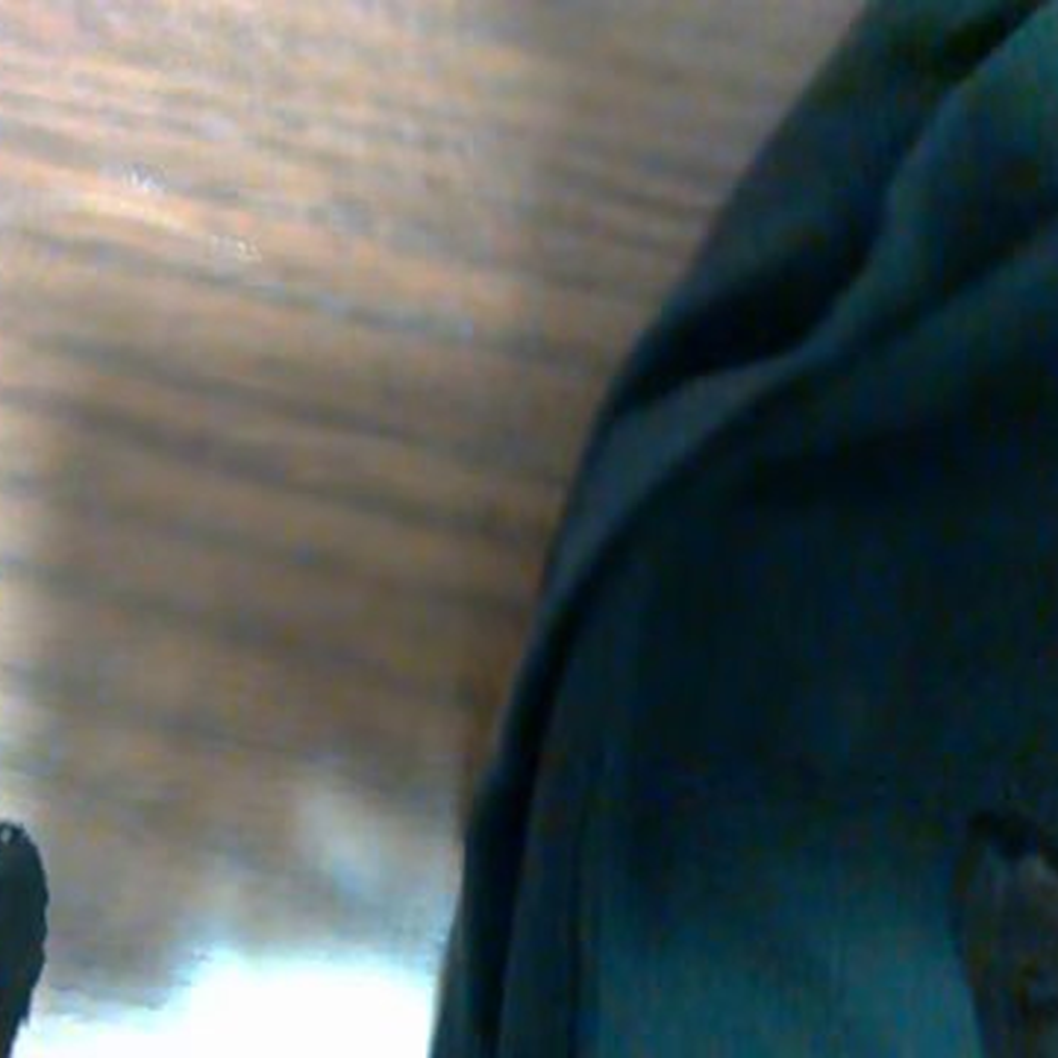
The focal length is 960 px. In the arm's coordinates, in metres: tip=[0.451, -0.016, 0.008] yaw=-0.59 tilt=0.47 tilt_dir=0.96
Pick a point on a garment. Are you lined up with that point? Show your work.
Garment: at (980, 562)
Going straight down, the gripper lands at: (471, 822)
Gap right in the image ≈ 0.059 m
Gap up in the image ≈ 0.030 m
Image right, in the arm's axes = (cos(yaw), sin(yaw)) = (cos(-0.59), sin(-0.59)) = (0.831, -0.556)
Image up, in the arm's axes = (-sin(yaw), cos(yaw)) = (0.556, 0.831)
Move = gap right × image right + gap up × image up = 0.059 × (0.831, -0.556) + 0.030 × (0.556, 0.831) = (0.066, -0.008) m
New position = tip + move = (0.451, -0.016) + (0.066, -0.008) = (0.517, -0.024) m
Length of the move = √(0.066² + (-0.008)²) = 0.066 m
Lined up (within 0.02 m)? 0.066 ≥ 0.02, so no
